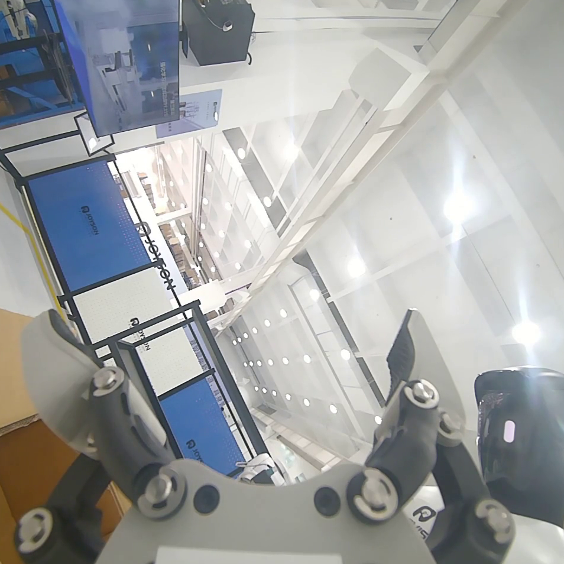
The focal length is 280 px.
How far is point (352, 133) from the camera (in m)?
4.88
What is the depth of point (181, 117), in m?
3.24
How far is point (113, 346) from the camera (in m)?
1.02
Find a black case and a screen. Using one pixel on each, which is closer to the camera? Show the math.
Black case: at (216, 26), depth ≈ 263.9 cm
Screen: at (130, 59), depth ≈ 210.1 cm
Compare the depths: 210.1 < 263.9
Closer: screen
